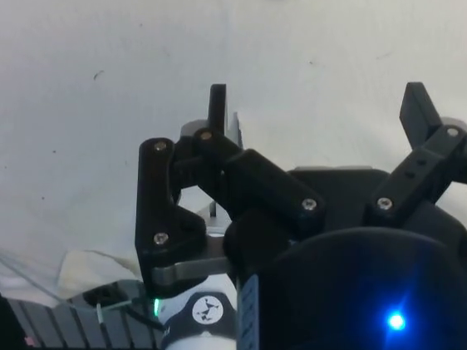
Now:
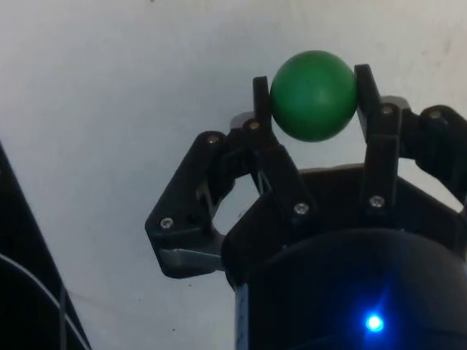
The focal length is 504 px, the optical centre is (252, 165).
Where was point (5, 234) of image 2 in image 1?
out of view
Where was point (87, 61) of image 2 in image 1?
out of view
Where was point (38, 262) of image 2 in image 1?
out of view
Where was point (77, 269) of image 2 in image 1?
out of view
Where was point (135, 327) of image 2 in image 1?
[5, 197]
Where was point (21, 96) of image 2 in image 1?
out of view
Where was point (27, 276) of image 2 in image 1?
out of view
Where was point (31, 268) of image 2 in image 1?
out of view
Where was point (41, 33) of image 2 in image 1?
out of view
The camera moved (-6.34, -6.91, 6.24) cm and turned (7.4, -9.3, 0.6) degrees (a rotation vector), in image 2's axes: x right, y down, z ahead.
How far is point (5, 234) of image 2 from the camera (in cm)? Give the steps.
In image 1: out of view, so can't triangulate
Estimated depth ≈ 57.0 cm
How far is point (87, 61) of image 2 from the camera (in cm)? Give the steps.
In image 1: out of view, so can't triangulate
Estimated depth ≈ 43.3 cm
